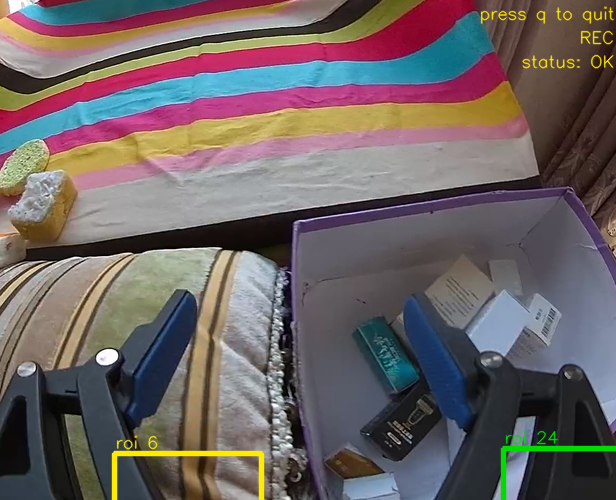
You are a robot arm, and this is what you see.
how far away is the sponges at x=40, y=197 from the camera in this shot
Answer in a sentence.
From the lens, the sponges at x=40, y=197 are about 0.193 m away.
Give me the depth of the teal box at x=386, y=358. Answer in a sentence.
Relative to the camera, the teal box at x=386, y=358 sits at a depth of 0.251 m.
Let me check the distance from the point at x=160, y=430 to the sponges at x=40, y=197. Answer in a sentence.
The actual distance between the point at x=160, y=430 and the sponges at x=40, y=197 is close to 0.222 m.
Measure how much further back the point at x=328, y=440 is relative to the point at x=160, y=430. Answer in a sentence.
The range offset of the point at x=328, y=440 beyond the point at x=160, y=430 is 0.140 m.
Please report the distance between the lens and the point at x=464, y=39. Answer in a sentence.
In this image, the depth of the point at x=464, y=39 is roughly 0.302 m.
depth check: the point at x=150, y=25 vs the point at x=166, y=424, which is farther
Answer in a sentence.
Comparing the point at x=166, y=424 and the point at x=150, y=25, the more distant object is the point at x=150, y=25.
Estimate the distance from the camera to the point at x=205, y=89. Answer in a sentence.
The estimated depth of the point at x=205, y=89 from the camera is 0.312 m.
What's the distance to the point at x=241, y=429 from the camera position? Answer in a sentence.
From where the picture was taken, the point at x=241, y=429 is about 0.118 m away.
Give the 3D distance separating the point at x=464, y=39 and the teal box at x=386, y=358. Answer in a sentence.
A straight line from the point at x=464, y=39 to the teal box at x=386, y=358 would be 0.386 m long.
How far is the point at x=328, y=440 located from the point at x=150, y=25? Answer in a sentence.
From the point at x=328, y=440 to the point at x=150, y=25 it is 0.722 m.
